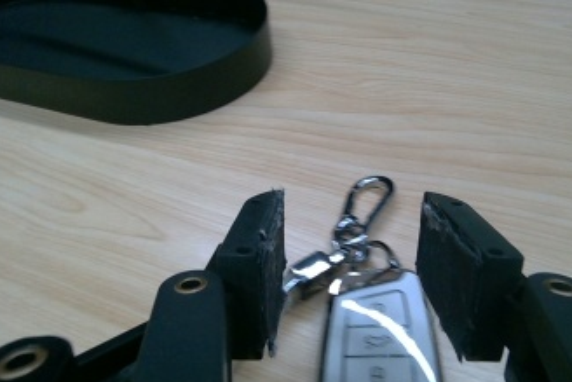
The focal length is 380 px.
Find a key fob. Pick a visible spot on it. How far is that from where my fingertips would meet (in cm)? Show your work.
Where the fingertips would meet: at (351, 238), depth ≈ 11.2 cm
Key fob: at (381, 374), depth ≈ 11.3 cm
Forward = object depth - fingertip depth = 11.3 - 11.2 = 0.1 cm
Right of the fingertips ≈ 0.9 cm
Down from the fingertips ≈ 4.1 cm
Total distance = √(forward² + right² + down²) = √(0.1² + 0.9² + 4.1²) = 4.2 cm
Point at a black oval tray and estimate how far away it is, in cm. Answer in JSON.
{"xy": [117, 61], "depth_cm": 27.4}
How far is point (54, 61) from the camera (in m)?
0.276
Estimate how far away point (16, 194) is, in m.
0.193
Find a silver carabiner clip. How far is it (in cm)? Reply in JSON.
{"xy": [351, 231], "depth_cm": 16.8}
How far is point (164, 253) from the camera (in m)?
0.167
